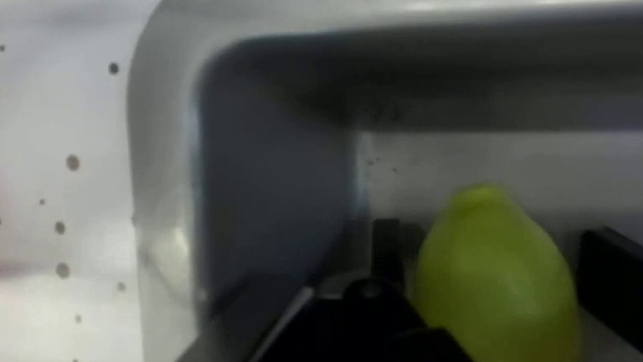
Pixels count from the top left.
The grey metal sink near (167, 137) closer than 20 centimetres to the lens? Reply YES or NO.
YES
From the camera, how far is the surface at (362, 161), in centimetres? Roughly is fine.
17 centimetres
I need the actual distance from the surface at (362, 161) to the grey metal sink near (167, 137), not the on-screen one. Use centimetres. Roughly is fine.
6 centimetres
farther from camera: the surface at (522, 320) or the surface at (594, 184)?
the surface at (594, 184)
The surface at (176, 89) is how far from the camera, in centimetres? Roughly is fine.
12 centimetres
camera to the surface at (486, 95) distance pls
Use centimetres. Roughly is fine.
15 centimetres
